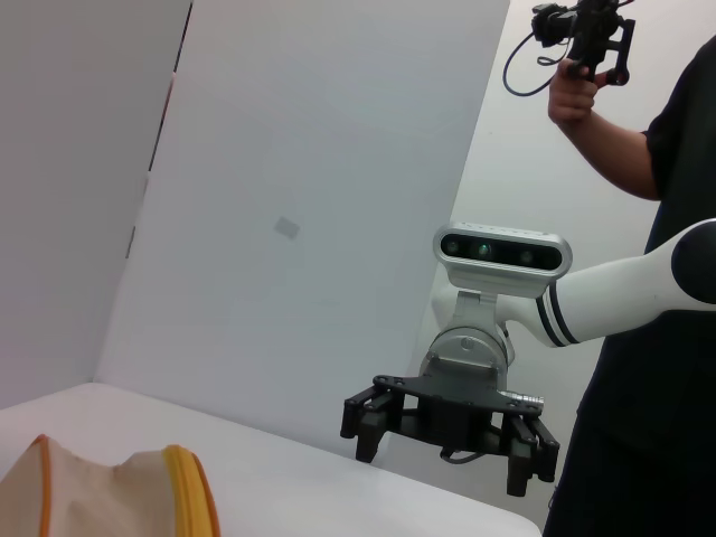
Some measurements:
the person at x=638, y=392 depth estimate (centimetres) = 86.7
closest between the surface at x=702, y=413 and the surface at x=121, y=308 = surface at x=702, y=413
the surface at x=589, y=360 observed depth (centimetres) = 175.2
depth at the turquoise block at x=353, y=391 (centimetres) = not in frame
